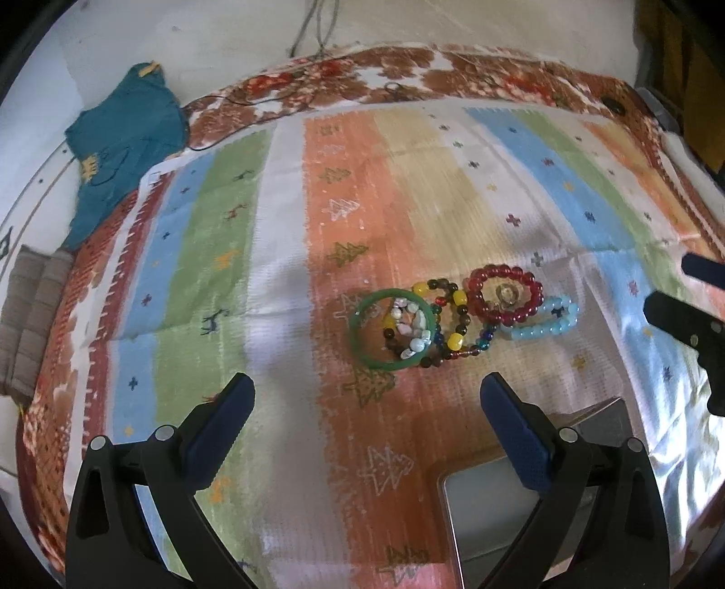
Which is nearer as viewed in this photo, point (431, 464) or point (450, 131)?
point (431, 464)

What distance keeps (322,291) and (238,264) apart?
108 mm

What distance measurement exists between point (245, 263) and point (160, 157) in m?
0.487

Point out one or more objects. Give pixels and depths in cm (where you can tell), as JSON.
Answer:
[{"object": "teal cloth", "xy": [123, 150]}, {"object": "light blue bead bracelet", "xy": [544, 320]}, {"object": "metal box", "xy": [490, 521], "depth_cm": 10.5}, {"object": "green bangle", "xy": [392, 330]}, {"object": "red bead bracelet", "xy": [505, 295]}, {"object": "folded brown cloth", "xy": [32, 308]}]

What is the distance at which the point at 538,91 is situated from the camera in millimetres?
481

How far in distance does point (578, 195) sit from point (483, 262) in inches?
9.08

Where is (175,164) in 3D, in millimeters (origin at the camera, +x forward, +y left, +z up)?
(453, 423, 297)

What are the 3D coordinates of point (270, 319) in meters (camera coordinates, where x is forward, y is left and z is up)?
(0.248, 0.090, -0.019)

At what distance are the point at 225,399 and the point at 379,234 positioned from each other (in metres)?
0.236

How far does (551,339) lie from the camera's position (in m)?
0.213

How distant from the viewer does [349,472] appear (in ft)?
0.574

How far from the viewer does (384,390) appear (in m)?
0.211

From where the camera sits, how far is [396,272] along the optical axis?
10.35 inches

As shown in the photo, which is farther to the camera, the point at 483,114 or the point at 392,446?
the point at 483,114

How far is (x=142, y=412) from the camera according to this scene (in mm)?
206

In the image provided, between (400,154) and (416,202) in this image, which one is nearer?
(416,202)

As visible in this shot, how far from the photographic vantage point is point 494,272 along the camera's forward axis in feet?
0.813

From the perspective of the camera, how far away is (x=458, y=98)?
47.6cm
